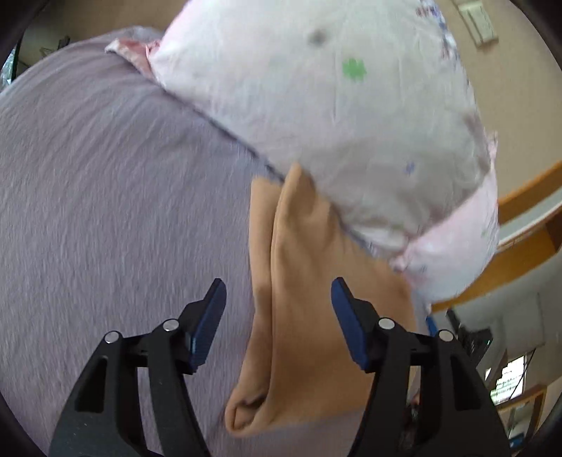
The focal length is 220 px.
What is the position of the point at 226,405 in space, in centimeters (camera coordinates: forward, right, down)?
(10.1, -3.4, 11.3)

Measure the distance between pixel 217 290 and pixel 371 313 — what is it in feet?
0.237

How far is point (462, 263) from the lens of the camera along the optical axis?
0.427 m

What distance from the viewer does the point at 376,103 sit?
180mm

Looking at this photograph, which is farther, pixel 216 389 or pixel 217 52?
pixel 217 52

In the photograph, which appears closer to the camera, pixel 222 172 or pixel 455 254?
pixel 222 172

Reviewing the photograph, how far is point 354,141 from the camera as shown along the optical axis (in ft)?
0.685

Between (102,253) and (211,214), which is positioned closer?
(102,253)

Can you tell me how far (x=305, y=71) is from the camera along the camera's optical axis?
160mm

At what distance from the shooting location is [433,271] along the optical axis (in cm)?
45.7

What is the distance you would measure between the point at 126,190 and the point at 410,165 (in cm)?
30.2

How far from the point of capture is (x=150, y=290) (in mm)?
105

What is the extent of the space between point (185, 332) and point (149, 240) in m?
0.072

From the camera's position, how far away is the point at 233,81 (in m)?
0.170

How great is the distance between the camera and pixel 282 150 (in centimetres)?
22.5

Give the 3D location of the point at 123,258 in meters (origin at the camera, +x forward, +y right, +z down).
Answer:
(0.099, -0.089, 0.017)

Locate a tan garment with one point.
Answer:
[309, 298]

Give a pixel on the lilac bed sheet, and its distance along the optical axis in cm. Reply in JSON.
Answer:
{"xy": [105, 197], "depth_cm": 10.1}

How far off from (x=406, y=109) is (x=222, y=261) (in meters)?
0.244
